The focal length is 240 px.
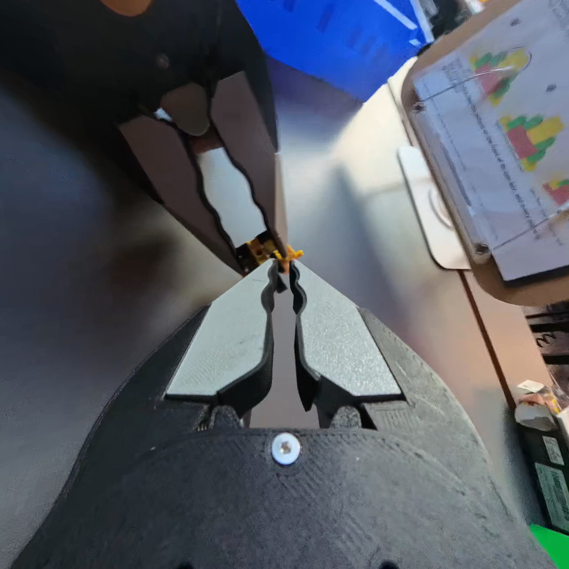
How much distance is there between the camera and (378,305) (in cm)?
27.5

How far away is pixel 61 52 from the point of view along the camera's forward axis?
106 mm

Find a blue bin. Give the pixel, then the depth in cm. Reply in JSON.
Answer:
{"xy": [332, 40], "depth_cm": 30.1}

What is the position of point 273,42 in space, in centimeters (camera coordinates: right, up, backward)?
(-1.4, 30.3, -29.8)

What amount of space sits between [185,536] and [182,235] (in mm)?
187

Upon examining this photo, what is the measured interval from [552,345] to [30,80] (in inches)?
100.80

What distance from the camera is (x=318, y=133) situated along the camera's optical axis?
0.317m

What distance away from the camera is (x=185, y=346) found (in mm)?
78

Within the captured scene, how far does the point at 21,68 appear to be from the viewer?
17.8 cm

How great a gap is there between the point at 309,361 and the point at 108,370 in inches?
5.56

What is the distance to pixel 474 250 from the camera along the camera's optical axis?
272 millimetres

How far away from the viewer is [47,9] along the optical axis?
3.97 inches

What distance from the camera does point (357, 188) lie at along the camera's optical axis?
321 millimetres

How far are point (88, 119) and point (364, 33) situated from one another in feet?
1.156

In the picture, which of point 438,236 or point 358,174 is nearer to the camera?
point 358,174

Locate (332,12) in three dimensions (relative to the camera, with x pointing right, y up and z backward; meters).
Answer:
(0.055, 0.311, -0.273)

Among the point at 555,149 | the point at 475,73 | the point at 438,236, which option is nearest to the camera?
the point at 555,149

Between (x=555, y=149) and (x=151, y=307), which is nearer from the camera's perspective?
(x=151, y=307)

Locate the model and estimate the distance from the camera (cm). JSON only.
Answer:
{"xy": [257, 251], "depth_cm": 16.2}
